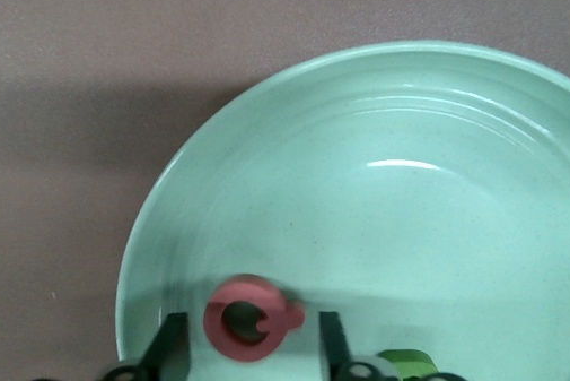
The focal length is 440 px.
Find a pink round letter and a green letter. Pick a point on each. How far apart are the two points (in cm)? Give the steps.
Pink round letter: at (220, 331), depth ≈ 16.3 cm
Green letter: at (405, 363), depth ≈ 16.4 cm
Difference in the image plane ≈ 7.1 cm
Depth difference = 16.4 − 16.3 = 0.1 cm
Distance = √(difference in the image plane² + depth difference²) = √(7.1² + 0.1²) = 7.1 cm
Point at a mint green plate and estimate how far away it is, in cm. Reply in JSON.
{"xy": [459, 207], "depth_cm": 16.0}
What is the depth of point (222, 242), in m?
0.164
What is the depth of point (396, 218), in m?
0.161
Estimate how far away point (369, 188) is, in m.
0.160
